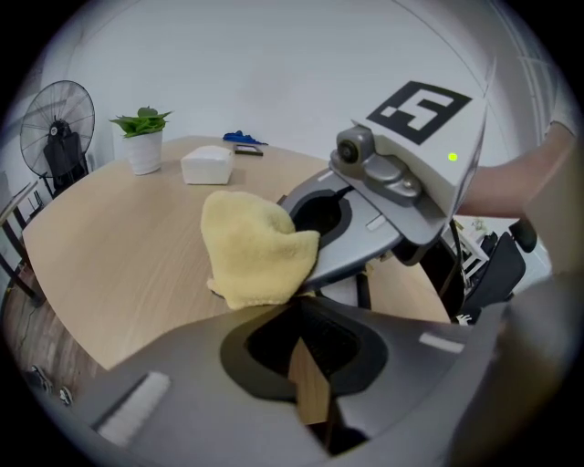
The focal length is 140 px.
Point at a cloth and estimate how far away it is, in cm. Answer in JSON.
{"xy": [251, 251], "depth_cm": 8.3}
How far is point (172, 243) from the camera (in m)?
0.131
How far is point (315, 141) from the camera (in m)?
0.757
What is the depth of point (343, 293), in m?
0.136
